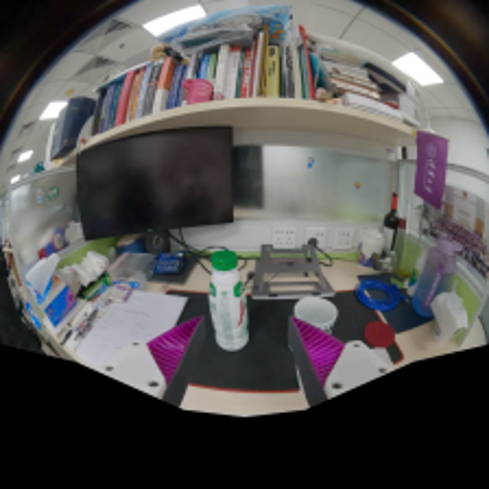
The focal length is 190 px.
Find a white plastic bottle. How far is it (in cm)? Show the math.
Pixel: (225, 289)
Edge pixels: (209, 303), (246, 299)
Size in the image = sqrt((246 - 209)**2 + (303 - 299)**2) = 37 px
Real size ~ 5.8 cm
Depth = focal length * real size / size in the image = 190 * 5.8 / 37 = 29.8 cm
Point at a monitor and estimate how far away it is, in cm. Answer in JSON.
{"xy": [173, 180], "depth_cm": 53.4}
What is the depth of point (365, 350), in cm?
7.7
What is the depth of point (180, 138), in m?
0.485
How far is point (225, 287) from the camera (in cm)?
27.0
